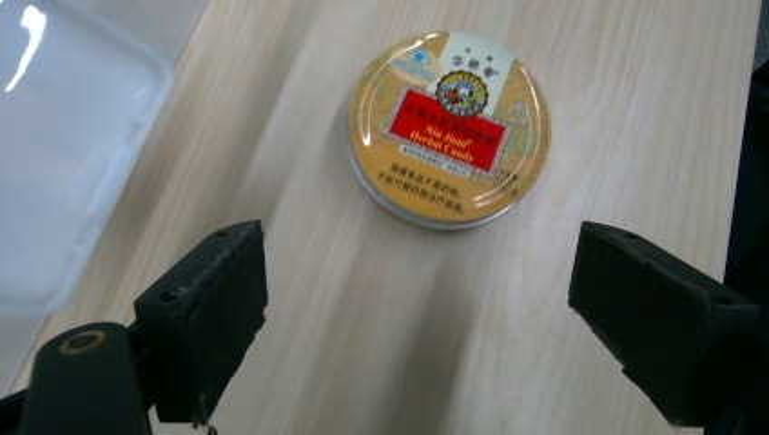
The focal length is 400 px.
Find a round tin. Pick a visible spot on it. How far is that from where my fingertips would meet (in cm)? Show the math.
Where the fingertips would meet: at (418, 243), depth ≈ 11.4 cm
Round tin: at (450, 118), depth ≈ 13.5 cm
Forward = object depth − fingertip depth = 13.5 − 11.4 = 2.1 cm
Right of the fingertips ≈ 1.3 cm
Down from the fingertips ≈ -4.1 cm
Total distance = √(forward² + right² + down²) = √(2.1² + 1.3² + (-4.1)²) = 4.8 cm
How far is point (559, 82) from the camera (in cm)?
16.6
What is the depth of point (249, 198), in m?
0.152
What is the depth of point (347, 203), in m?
0.153
